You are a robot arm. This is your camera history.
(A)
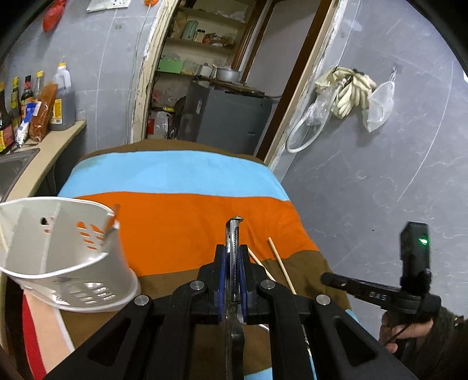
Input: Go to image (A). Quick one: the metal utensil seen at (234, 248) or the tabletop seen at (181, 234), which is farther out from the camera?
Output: I think the tabletop.
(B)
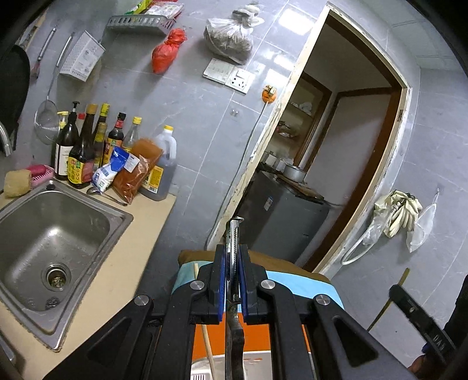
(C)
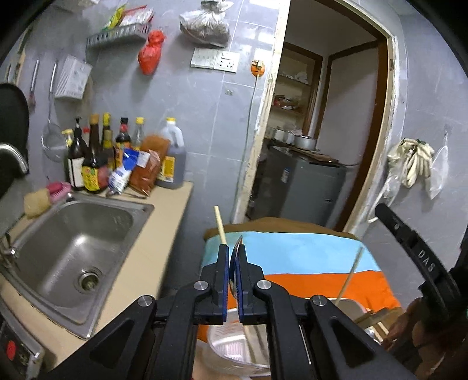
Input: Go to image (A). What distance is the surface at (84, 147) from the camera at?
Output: I'd estimate 532 millimetres.
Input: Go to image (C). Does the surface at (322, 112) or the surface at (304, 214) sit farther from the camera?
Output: The surface at (322, 112) is the farther one.
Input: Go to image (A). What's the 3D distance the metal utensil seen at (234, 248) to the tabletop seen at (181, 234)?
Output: Around 175 millimetres, point to point.
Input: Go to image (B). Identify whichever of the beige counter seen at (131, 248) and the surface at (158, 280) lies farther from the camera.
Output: The surface at (158, 280), it's more distant.
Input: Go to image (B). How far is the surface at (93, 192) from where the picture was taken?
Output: 445 millimetres.
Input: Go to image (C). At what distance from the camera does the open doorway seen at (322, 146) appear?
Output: Somewhere near 1582 millimetres.
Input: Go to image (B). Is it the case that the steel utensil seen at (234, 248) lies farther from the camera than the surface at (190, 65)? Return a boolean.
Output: false
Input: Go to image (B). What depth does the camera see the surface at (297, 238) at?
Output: About 1312 millimetres.
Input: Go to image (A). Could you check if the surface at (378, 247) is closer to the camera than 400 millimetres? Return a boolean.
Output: false
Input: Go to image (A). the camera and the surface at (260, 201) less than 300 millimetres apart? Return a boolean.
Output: false
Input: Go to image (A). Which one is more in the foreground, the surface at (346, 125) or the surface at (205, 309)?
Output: The surface at (205, 309) is nearer.
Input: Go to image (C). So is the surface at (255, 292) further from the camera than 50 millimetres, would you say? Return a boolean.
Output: true
